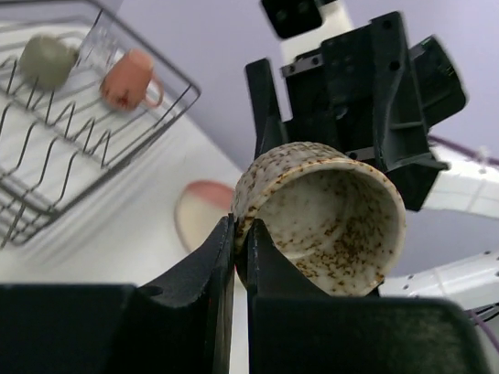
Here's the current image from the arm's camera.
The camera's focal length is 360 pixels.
How wide is the mug located at <124, 88>, for grasping purposes?

3.7 inches

The small speckled cup located at <330, 211> is how far from the mug located at <124, 88>?

20.0 inches

Which one is closer to the lens, the small speckled cup located at <330, 211> or the mug located at <124, 88>, in this image?

The small speckled cup

